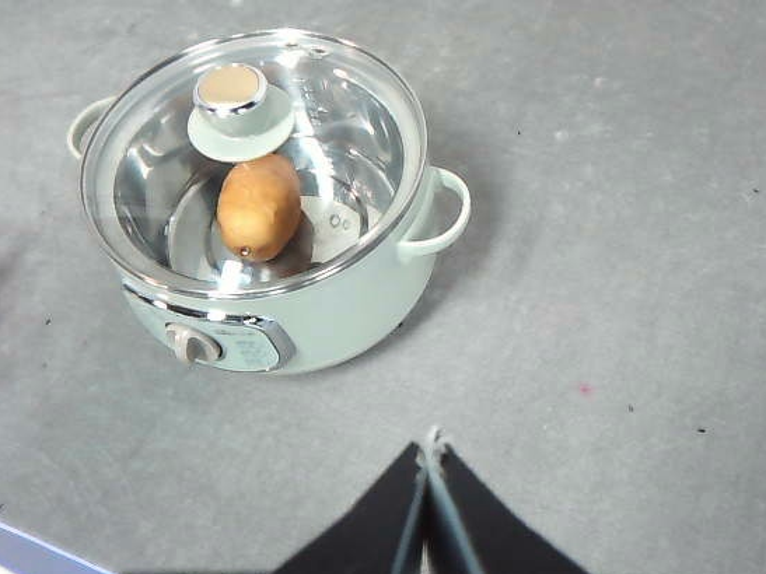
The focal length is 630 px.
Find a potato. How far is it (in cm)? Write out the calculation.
Location: (258, 209)
Opposite edges: (216, 218), (301, 201)
Apparent size = sqrt((301 - 216)^2 + (218 - 201)^2) = 87 px
True size: about 6.4 cm
Depth = focal length * true size / apparent size = 630 * 6.4 / 87 = 46.3 cm
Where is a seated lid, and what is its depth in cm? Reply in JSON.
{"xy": [233, 123], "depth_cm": 41.2}
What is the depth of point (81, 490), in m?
0.471
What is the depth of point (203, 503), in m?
0.465
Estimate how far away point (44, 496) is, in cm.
47.0
